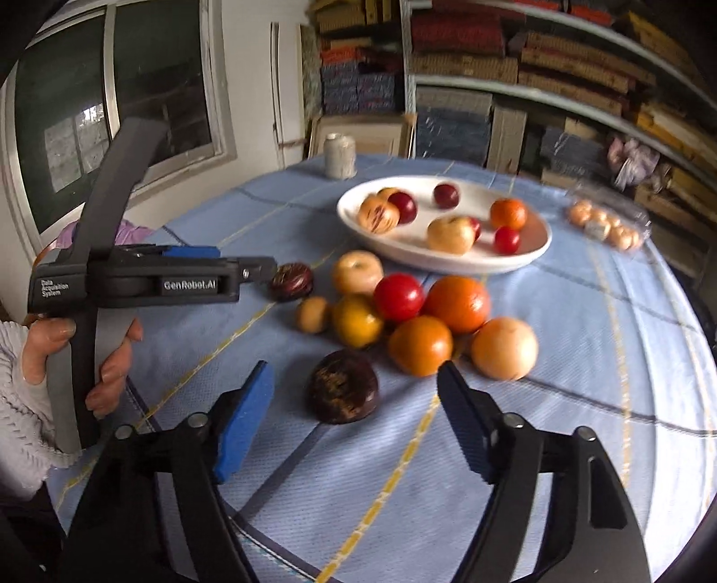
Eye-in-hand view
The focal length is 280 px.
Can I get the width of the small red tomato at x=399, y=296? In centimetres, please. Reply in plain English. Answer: Just about 3.1 cm.
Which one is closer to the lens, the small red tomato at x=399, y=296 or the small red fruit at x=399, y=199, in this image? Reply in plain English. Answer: Pretty sure it's the small red tomato.
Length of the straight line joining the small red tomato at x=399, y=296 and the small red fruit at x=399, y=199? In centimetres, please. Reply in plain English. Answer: I'd say 18.1 cm.
